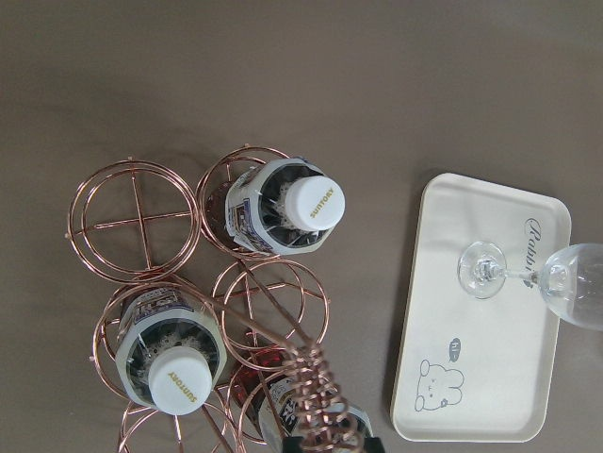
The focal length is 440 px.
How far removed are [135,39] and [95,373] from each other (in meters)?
0.31

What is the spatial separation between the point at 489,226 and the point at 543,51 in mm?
241

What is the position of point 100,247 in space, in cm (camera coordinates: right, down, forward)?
(-18.6, 1.7, 40.4)

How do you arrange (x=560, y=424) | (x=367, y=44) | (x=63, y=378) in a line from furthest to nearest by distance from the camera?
(x=560, y=424) → (x=367, y=44) → (x=63, y=378)

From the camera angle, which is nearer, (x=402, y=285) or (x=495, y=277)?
(x=402, y=285)

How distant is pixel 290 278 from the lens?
0.46m

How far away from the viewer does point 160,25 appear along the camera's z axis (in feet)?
1.37

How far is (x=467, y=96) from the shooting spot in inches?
20.72

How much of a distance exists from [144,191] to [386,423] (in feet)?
1.19

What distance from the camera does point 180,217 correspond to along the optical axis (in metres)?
0.43

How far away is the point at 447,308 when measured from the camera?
0.52 m

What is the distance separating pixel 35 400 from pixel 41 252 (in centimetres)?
13.2

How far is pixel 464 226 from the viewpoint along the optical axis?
0.52 metres

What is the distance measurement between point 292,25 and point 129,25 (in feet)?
0.53

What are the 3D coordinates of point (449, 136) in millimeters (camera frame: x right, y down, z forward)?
(175, -110, 519)

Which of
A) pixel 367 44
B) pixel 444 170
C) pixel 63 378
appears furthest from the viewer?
pixel 444 170

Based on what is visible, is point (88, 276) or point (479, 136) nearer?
point (88, 276)

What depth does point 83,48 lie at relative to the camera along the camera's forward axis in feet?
1.31

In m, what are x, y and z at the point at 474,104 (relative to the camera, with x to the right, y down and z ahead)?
(0.208, -0.151, 0.529)

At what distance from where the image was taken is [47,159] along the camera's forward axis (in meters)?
0.39

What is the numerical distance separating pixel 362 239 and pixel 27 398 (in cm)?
35.4

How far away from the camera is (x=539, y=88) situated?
560mm

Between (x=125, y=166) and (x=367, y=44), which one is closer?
(x=125, y=166)
